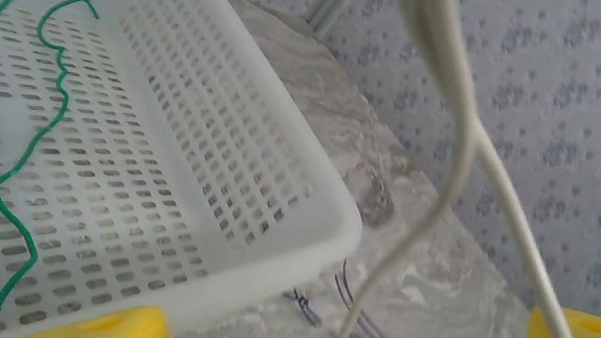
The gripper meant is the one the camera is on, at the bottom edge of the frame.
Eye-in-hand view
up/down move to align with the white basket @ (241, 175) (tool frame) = Down 5.3 centimeters.
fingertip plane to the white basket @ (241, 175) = 19.1 centimeters.
